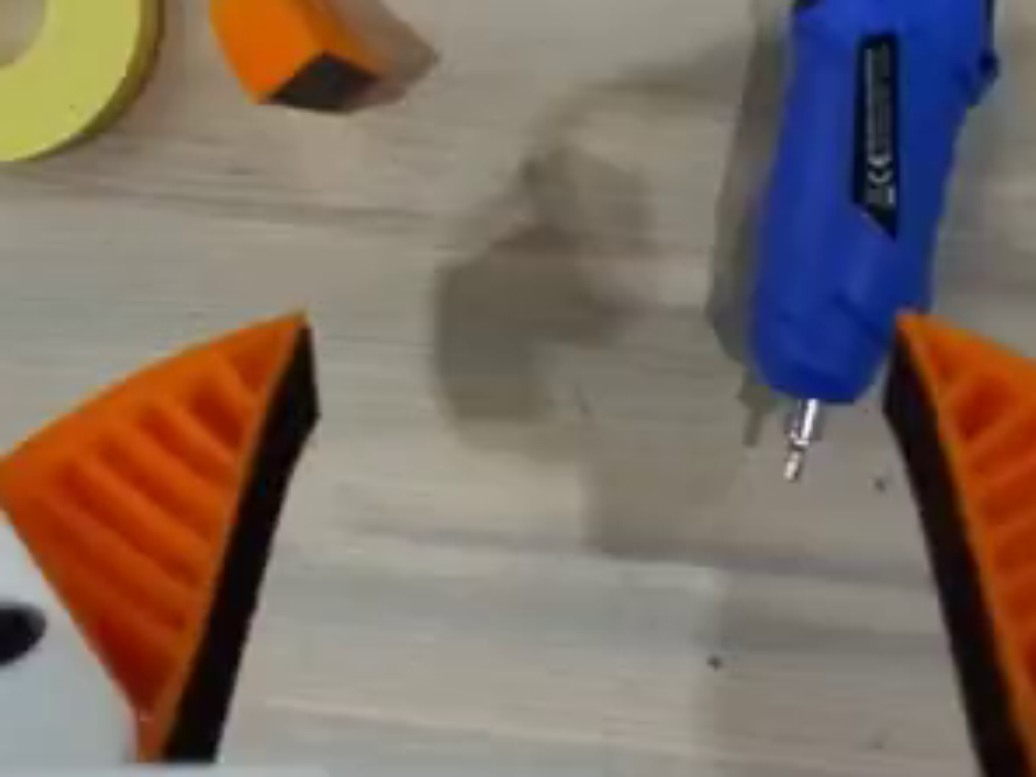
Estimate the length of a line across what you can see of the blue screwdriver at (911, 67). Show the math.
Real size ≈ 5.1 cm
Edges: (793, 49), (987, 80)
Size in pixels = √((987 - 793)² + (80 - 49)²) = 196 px
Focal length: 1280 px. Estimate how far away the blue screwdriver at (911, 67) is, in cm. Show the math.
Distance = focal length · real size / size in pixels = 1280 · 5.1 / 196 = 33.3 cm
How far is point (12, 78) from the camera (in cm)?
36.0
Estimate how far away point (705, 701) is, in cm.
38.8
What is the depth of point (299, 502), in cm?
38.5
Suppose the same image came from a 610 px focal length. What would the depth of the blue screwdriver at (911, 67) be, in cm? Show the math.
Distance = focal length · real size / size in pixels = 610 · 5.1 / 196 = 15.9 cm
